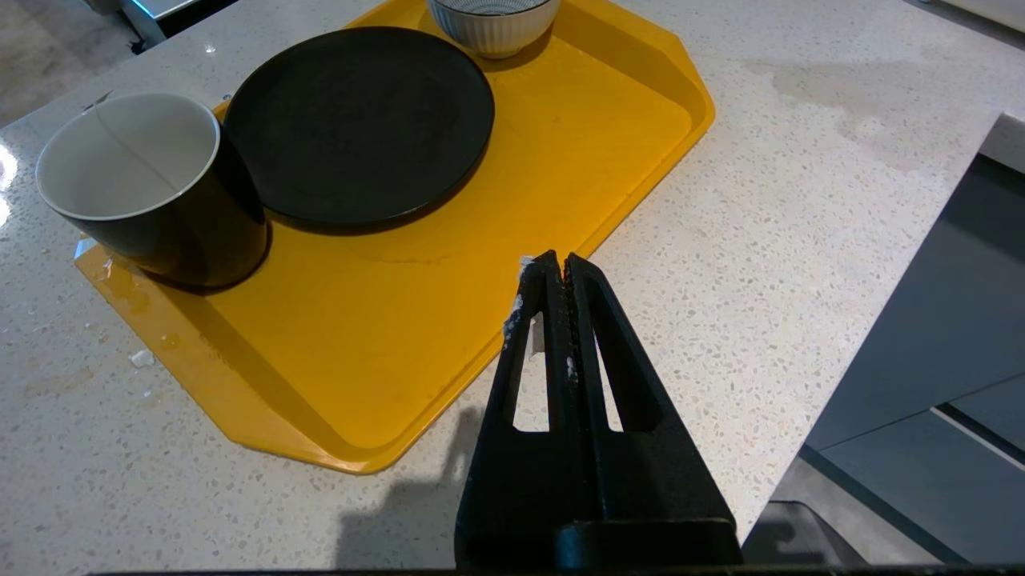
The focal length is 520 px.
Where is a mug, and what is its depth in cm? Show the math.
Location: (144, 178)
Opposite edges: (121, 255), (210, 110)
Apparent size = √((210 − 121)² + (255 − 110)²) = 170 px
True size ≈ 9.3 cm
Depth = focal length × true size / apparent size = 520 × 9.3 / 170 = 28.4 cm
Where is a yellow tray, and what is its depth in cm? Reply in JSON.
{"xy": [322, 357], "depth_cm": 32.5}
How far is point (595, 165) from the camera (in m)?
0.399
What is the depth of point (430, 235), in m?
0.367
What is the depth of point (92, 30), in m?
1.691
